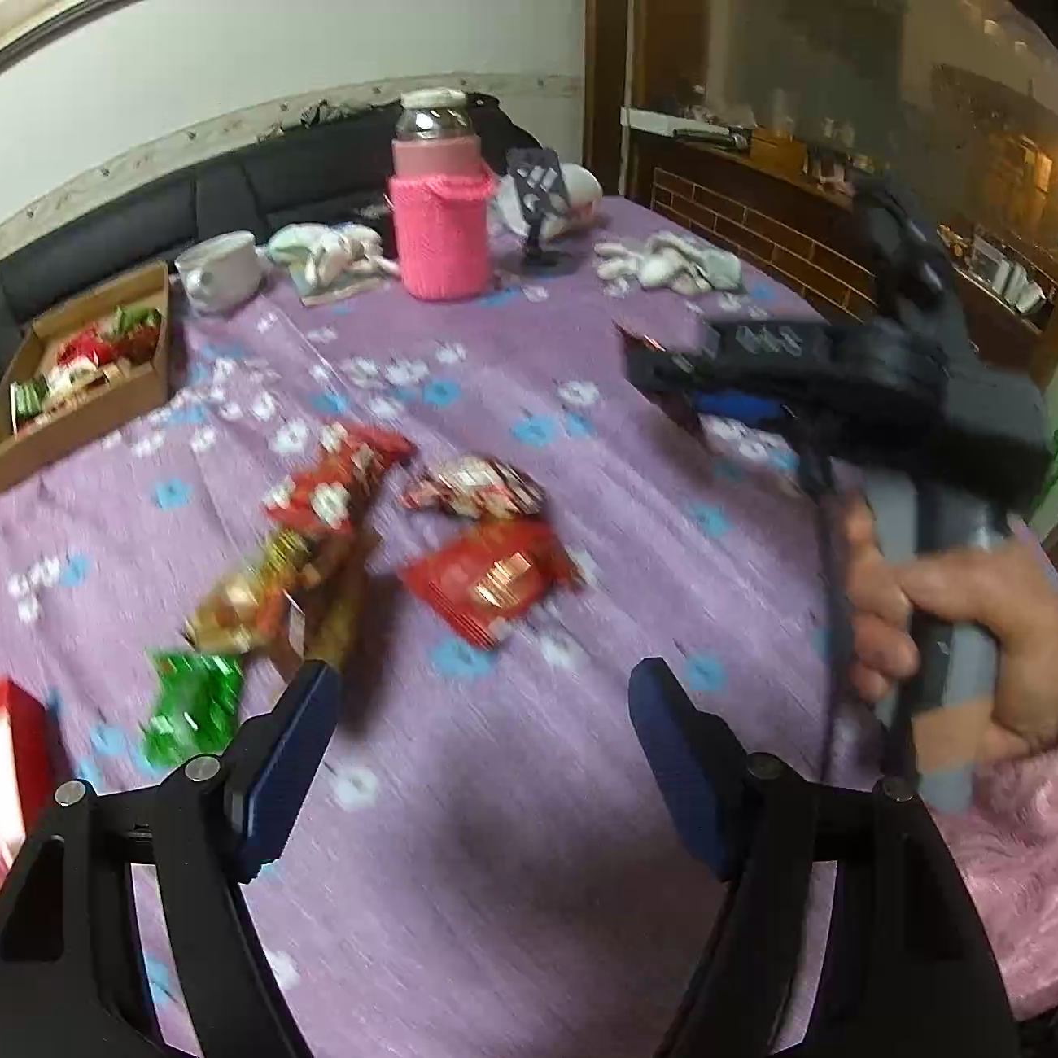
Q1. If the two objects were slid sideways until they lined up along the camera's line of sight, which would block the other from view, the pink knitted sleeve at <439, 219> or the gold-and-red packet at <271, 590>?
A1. The gold-and-red packet

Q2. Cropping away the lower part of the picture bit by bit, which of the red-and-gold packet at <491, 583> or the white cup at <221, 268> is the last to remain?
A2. The white cup

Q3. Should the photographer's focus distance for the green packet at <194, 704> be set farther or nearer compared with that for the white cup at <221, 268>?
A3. Nearer

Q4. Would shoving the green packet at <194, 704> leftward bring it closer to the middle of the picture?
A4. No

